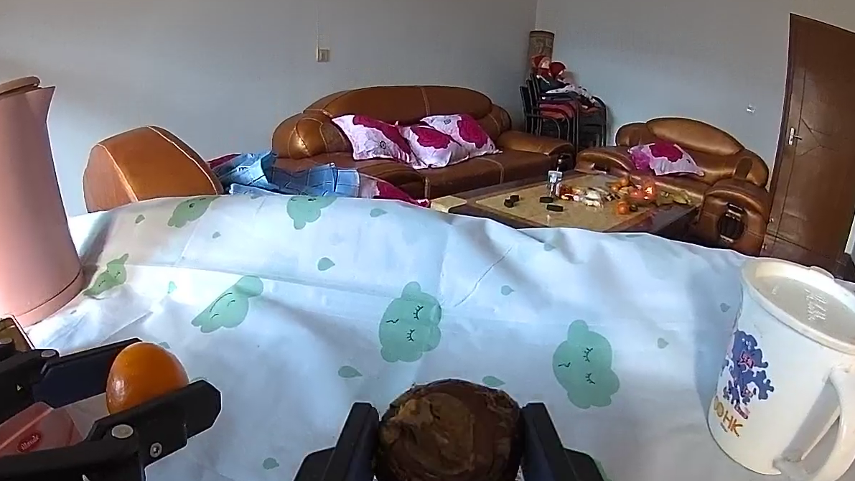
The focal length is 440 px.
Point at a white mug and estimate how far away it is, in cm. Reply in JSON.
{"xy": [805, 346], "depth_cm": 15.0}
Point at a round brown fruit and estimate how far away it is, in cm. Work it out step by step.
Pixel: (449, 446)
Opposite edges: (379, 432), (518, 469)
Size in the image = √((518 − 379)² + (469 − 432)²) = 144 px
Physical size ≈ 3.6 cm
Depth = focal length × physical size / size in the image = 440 × 3.6 / 144 = 11.0 cm
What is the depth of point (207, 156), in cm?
221.5
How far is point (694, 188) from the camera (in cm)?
260.0
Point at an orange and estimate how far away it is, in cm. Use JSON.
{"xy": [146, 369], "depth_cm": 12.9}
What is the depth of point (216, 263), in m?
0.344
